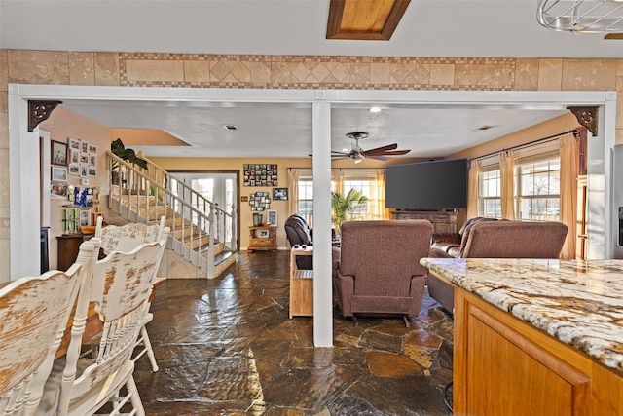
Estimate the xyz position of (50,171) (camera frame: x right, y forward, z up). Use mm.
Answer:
(-2942, 3383, 405)

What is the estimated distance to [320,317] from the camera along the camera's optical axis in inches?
97.6

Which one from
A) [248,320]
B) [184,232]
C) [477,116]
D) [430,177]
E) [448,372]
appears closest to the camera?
[448,372]

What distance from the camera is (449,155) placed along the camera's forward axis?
7.04 m

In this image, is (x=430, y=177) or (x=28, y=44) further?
(x=430, y=177)

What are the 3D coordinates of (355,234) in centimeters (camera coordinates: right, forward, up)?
(41, 275, -24)

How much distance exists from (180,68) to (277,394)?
2465 millimetres

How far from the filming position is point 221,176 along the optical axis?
7484 millimetres

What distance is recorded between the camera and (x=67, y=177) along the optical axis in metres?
3.69

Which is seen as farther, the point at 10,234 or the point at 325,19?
the point at 10,234

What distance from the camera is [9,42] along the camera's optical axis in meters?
2.20

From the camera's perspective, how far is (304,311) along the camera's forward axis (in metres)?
3.08

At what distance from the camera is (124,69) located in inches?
92.4

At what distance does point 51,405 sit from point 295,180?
6522mm

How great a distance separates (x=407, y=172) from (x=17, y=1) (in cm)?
639

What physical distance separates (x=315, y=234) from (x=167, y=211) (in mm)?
3935

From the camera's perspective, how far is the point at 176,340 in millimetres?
2602

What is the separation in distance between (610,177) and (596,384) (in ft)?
8.86

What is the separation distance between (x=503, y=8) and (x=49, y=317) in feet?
8.50

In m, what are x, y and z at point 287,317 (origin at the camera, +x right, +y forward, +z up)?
(-0.25, 3.12, -1.13)

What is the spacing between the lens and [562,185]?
3824 millimetres

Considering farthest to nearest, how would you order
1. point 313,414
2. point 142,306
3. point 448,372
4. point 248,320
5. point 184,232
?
point 184,232, point 248,320, point 448,372, point 313,414, point 142,306

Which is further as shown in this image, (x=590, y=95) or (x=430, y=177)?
(x=430, y=177)
